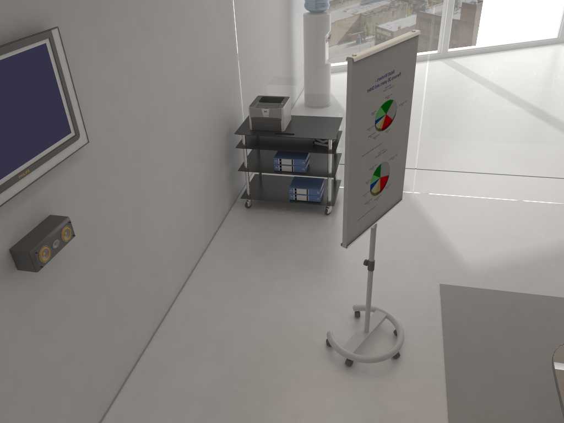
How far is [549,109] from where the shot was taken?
4.55 metres

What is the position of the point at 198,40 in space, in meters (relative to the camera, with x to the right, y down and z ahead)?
(-0.69, -1.40, 4.01)

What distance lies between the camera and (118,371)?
3212mm

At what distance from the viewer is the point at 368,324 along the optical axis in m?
3.41

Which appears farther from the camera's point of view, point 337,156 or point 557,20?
point 337,156

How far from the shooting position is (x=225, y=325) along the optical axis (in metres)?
3.72

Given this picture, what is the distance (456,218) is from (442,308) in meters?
1.36

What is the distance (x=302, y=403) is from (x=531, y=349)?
5.43 ft

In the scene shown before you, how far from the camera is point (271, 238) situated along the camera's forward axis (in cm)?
468

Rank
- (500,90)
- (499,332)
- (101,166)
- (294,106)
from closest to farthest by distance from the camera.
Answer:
(101,166) < (499,332) < (500,90) < (294,106)

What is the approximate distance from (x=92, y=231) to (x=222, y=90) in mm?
2316

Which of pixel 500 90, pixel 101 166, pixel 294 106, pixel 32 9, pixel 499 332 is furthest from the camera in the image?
pixel 294 106

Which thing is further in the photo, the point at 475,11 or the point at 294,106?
the point at 294,106

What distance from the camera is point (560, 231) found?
4.59 meters

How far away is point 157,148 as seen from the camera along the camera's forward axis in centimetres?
349

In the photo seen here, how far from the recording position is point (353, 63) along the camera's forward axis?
7.32 feet

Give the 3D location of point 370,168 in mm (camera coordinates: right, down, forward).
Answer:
(487, -235, 2690)

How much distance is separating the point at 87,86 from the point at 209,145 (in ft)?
6.02

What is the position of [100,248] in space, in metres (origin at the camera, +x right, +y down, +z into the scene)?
(-1.07, 0.22, 2.89)

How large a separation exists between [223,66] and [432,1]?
196cm

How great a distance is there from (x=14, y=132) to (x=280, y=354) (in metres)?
2.23

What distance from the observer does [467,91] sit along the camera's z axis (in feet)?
15.2

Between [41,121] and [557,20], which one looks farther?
[557,20]
